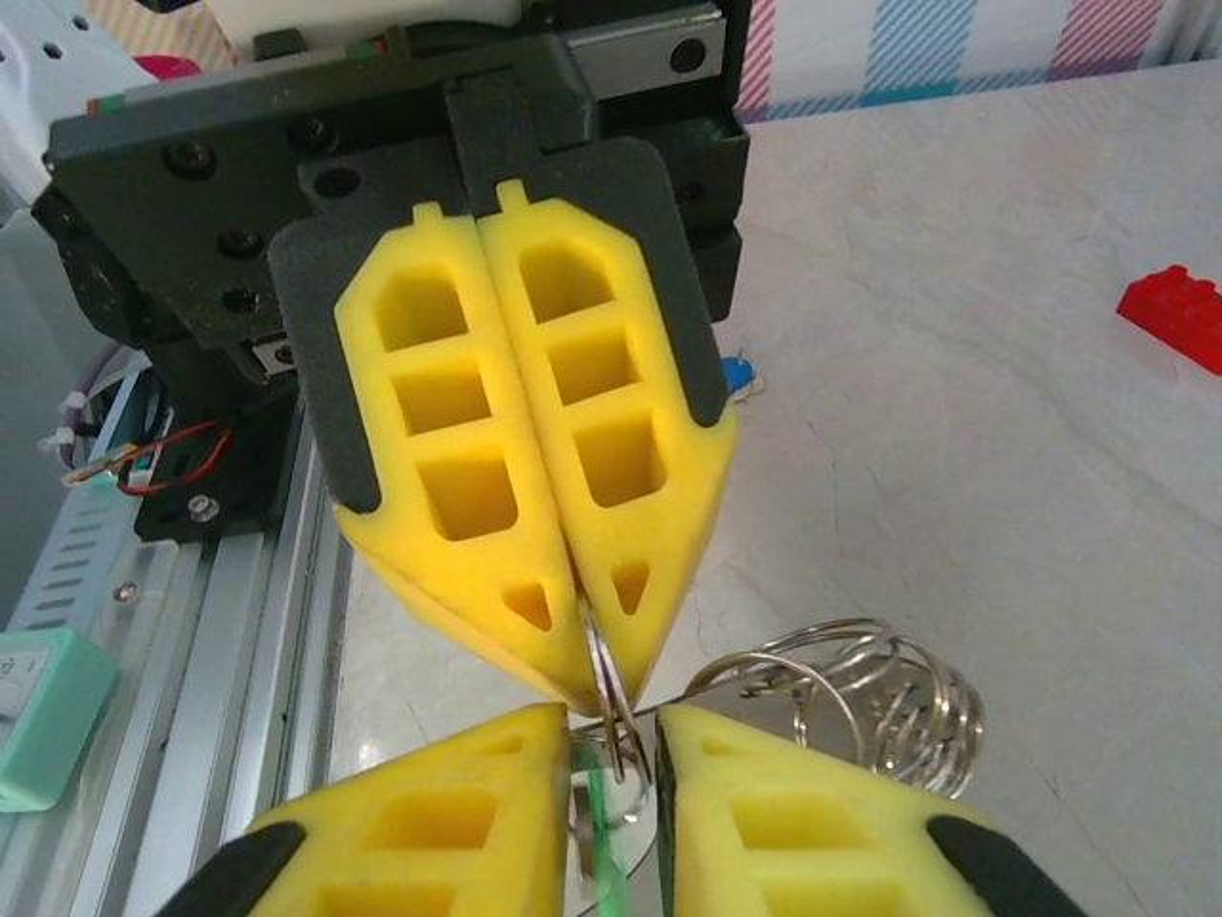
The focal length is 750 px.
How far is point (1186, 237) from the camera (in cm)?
46.0
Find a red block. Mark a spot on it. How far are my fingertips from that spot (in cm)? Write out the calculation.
Where the fingertips would meet: at (614, 744), depth ≈ 9.3 cm
Red block: at (1177, 306), depth ≈ 39.0 cm
Forward = object depth - fingertip depth = 39.0 - 9.3 = 29.7 cm
Right of the fingertips ≈ 30.0 cm
Down from the fingertips ≈ -11.6 cm
Straight-line distance = sqrt(forward^2 + right^2 + down^2) = sqrt(29.7^2 + 30.0^2 + (-11.6)^2) = 43.8 cm
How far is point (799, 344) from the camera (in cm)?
42.3
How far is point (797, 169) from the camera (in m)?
0.558
